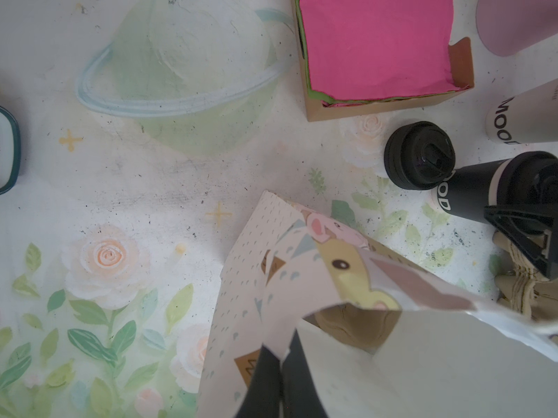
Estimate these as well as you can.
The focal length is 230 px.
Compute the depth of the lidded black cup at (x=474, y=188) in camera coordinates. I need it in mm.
291 millimetres
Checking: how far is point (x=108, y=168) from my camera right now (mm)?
281 millimetres
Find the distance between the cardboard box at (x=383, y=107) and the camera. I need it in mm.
301 millimetres
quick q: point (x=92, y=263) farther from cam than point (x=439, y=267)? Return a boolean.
False
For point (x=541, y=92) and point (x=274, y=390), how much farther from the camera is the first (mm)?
229 millimetres
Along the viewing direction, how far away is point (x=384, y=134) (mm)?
337 millimetres
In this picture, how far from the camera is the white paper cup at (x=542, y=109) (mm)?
289 millimetres
